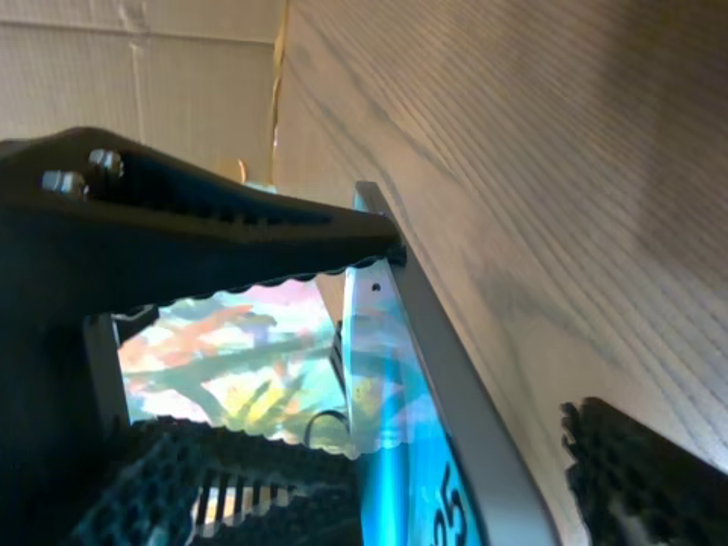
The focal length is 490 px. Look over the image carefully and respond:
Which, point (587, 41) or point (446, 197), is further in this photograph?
point (446, 197)

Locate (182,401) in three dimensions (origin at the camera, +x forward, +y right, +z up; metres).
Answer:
(1.095, -0.404, -0.285)

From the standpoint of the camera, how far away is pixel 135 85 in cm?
61.8

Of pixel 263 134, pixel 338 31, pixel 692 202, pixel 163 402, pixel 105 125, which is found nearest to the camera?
pixel 692 202

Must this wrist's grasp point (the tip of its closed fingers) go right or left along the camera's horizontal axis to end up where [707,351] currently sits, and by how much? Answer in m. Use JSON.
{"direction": "right", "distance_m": 0.124}

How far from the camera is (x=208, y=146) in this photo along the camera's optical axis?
70.4cm

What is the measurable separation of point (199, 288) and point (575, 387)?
20.7cm

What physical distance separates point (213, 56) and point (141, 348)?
1.910ft

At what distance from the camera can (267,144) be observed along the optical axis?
28.89 inches

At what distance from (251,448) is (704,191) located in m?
0.174

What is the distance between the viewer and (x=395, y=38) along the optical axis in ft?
1.203

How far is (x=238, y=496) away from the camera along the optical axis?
134 mm

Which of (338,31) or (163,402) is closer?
(338,31)

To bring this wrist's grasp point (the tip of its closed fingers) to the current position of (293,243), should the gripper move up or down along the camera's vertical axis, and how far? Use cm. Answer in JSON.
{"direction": "up", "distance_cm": 4.0}

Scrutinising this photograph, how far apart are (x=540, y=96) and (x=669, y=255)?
0.100 meters

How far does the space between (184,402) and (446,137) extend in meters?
0.983

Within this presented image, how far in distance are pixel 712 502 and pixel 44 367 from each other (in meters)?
0.115

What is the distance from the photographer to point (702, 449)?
0.598 ft

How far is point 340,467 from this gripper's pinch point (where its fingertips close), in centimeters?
4.5

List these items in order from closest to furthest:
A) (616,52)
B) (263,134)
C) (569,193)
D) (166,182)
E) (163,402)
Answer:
(166,182)
(616,52)
(569,193)
(263,134)
(163,402)

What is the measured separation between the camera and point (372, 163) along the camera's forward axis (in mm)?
426

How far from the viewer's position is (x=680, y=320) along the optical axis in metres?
0.185

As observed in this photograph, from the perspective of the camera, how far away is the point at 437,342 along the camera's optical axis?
7.1 centimetres

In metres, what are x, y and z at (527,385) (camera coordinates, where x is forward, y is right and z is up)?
(0.270, 0.090, -0.062)

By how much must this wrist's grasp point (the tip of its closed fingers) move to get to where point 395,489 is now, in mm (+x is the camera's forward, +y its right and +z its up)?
(2, 6, -8)

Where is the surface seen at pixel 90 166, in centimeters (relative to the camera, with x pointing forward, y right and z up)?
(9.7, -5.4, 2.1)

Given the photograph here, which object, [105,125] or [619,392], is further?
[105,125]
